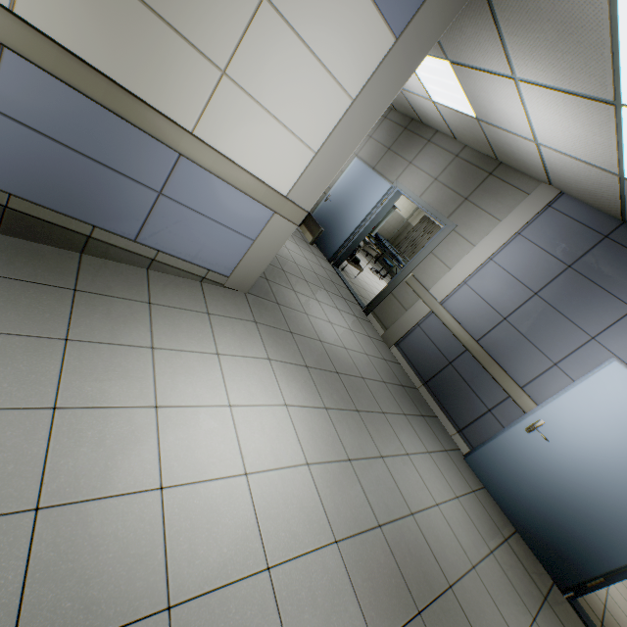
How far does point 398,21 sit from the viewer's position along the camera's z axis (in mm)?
2346

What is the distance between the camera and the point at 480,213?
500 cm

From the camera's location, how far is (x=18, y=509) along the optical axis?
1.32 metres

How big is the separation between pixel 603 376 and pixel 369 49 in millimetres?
3926

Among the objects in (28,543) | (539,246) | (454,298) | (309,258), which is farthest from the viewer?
(309,258)

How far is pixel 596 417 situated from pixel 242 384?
371 cm

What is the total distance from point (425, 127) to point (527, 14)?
4.23 m

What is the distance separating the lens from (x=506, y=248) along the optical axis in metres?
4.60

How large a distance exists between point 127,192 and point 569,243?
5040mm

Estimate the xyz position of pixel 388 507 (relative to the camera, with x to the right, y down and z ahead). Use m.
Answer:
(0.60, 1.56, 2.52)

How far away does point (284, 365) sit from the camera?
119 inches

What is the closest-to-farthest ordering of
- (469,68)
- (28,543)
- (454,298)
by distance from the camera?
1. (28,543)
2. (469,68)
3. (454,298)

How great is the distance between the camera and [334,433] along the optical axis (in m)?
2.76

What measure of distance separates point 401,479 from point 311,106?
334 cm

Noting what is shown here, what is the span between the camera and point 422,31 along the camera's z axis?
7.97 feet

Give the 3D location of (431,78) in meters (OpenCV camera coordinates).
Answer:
(1.64, -3.26, 4.35)

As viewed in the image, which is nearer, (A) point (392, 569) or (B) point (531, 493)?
(A) point (392, 569)

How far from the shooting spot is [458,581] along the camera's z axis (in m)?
2.43

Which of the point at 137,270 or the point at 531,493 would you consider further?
the point at 531,493

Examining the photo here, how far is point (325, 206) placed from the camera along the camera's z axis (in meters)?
7.48

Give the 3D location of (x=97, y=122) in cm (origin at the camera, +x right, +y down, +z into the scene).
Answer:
(-145, -127, 210)

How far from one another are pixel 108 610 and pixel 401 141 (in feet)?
25.2
